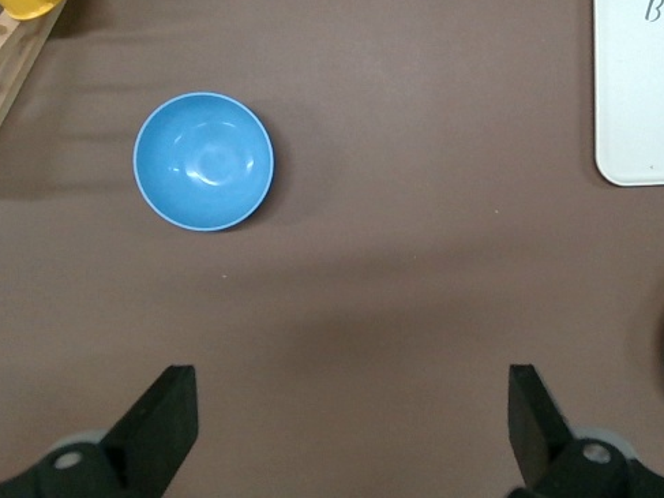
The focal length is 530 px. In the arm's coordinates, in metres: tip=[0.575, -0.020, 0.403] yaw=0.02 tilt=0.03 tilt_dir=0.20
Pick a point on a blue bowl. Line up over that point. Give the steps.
Blue bowl: pixel (202, 149)
Spot straight below the gripper: (366, 204)
Error right in the picture ≈ -0.167 m
Error up in the picture ≈ 0.062 m
Picture right, in the arm's axes = (cos(yaw), sin(yaw)) = (cos(0.02), sin(0.02)) = (1.000, 0.020)
Picture up, in the arm's axes = (-sin(yaw), cos(yaw)) = (-0.020, 1.000)
Move = error right × picture right + error up × picture up = -0.167 × (1.000, 0.020) + 0.062 × (-0.020, 1.000) = (-0.168, 0.059) m
Target = tip + move = (0.575, -0.020) + (-0.168, 0.059) = (0.407, 0.039) m
Length of the move = √((-0.168)² + 0.059²) = 0.178 m
Lined up before the move (within 0.02 m)? 0.178 ≥ 0.02, so no
